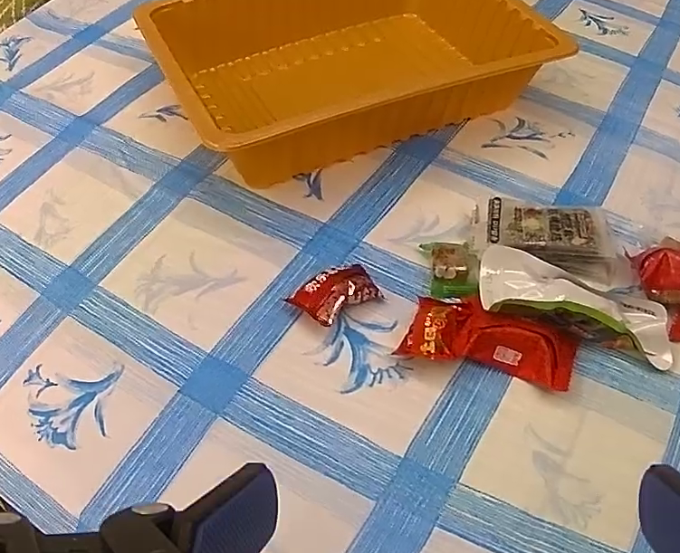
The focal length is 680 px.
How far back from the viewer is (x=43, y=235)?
0.419m

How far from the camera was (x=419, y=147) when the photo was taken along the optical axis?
46.6 centimetres

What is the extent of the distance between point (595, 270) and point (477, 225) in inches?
2.97

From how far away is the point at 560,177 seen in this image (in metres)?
0.446

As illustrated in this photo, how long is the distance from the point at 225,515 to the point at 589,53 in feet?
1.836

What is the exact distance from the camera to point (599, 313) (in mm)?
330

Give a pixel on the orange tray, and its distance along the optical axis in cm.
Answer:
[376, 135], 44.7 cm

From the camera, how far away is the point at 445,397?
0.335m

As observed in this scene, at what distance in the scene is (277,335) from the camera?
0.364m

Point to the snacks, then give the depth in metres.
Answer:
(531, 303), 0.328 metres

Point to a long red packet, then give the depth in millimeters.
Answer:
[495,353], 336 millimeters

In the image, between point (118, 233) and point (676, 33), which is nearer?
point (118, 233)

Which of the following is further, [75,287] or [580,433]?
[75,287]

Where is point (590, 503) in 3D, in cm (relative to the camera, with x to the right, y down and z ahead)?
(11.6, 10.8, 29.0)

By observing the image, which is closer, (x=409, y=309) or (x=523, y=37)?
(x=409, y=309)

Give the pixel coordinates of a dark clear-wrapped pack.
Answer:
(550, 235)

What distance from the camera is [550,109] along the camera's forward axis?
19.63 inches

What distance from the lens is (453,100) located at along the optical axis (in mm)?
449

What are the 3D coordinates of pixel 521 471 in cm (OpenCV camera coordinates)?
(8.5, 9.3, 30.5)

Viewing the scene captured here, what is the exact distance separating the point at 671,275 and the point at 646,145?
0.165 metres

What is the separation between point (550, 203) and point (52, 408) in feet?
1.083
